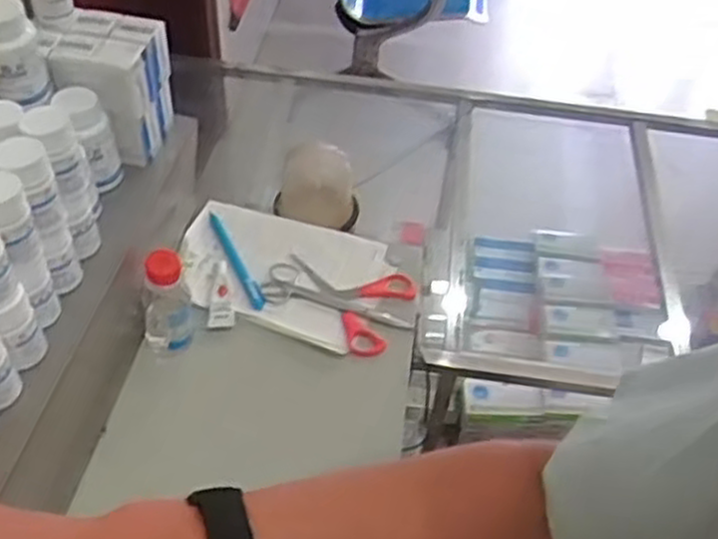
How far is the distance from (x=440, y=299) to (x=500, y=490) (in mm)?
992

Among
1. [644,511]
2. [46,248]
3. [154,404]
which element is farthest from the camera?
[154,404]

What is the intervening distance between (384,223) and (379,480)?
1.122 meters

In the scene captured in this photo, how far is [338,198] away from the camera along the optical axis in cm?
95.2

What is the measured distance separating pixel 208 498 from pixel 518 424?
35.06 inches

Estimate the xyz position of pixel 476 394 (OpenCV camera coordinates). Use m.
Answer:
(0.182, 0.195, 1.234)

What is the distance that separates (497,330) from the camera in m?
1.410

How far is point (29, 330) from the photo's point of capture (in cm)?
53.4

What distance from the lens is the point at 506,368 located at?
0.990m

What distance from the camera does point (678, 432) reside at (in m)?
0.358

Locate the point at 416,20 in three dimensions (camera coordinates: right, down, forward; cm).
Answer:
(16.6, -71.9, 229.7)

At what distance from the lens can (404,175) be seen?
4.701 ft

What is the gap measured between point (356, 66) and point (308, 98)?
107.7 centimetres

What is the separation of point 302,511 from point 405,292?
0.361m

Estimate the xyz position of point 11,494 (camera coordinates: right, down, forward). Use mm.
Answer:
(-226, 146, 515)

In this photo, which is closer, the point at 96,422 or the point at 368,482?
the point at 368,482

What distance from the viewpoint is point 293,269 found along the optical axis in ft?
2.557

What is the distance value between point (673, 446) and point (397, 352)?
1.265ft

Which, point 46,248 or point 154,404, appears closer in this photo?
point 46,248

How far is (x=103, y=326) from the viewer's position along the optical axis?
0.659m

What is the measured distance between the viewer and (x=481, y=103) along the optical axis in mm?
1290

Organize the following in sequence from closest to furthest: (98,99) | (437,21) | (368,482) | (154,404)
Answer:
1. (368,482)
2. (98,99)
3. (154,404)
4. (437,21)

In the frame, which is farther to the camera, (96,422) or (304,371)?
(304,371)
